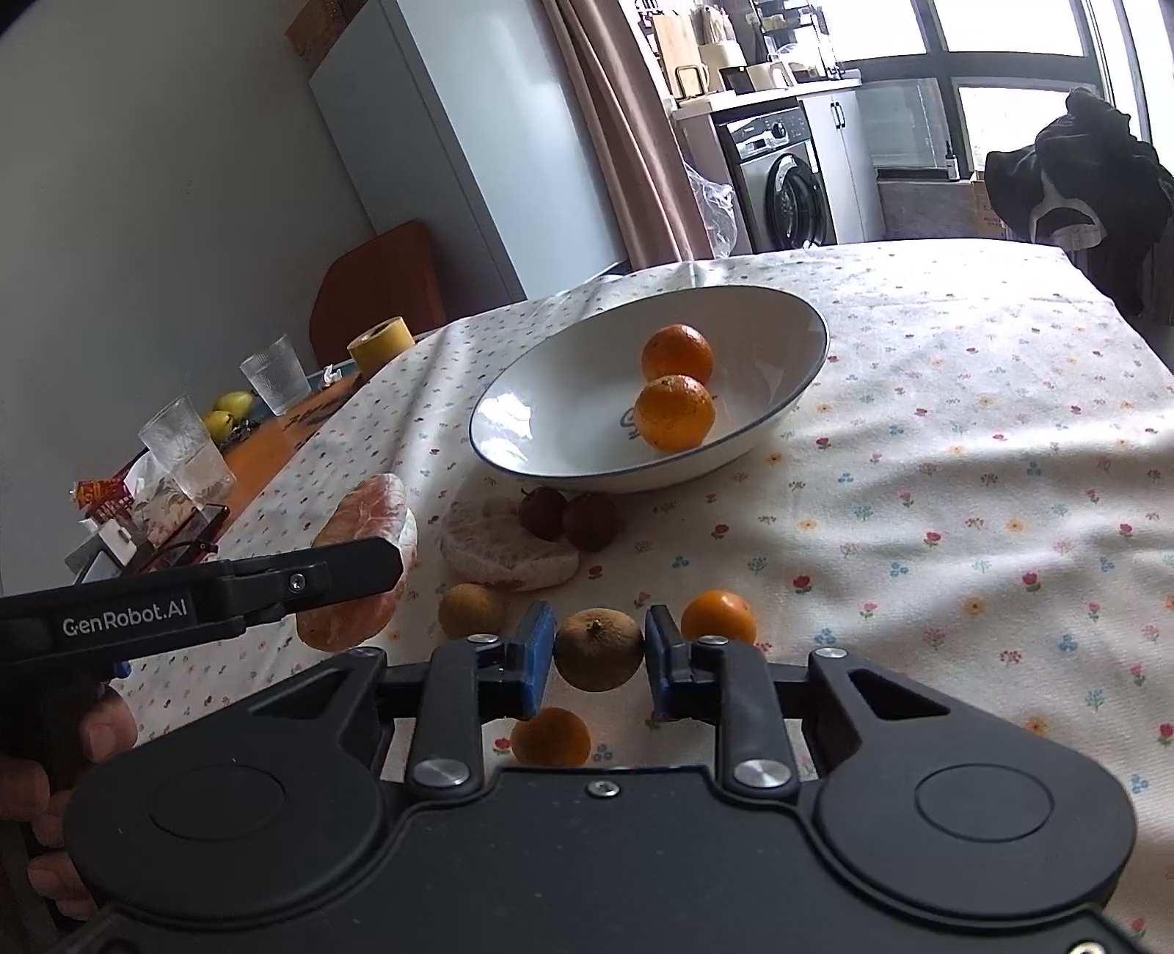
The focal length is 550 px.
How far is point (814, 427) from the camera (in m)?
0.261
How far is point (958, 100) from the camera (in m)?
1.653
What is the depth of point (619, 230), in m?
1.234
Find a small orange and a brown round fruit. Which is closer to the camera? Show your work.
Small orange: at (674, 409), depth ≈ 26.3 cm
Brown round fruit: at (596, 643), depth ≈ 12.2 cm
Compare the depths: 12.2 < 26.3
Answer: brown round fruit
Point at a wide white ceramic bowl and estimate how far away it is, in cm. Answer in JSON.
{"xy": [552, 422], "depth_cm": 33.7}
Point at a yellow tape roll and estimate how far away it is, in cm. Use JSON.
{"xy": [389, 339], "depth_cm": 61.1}
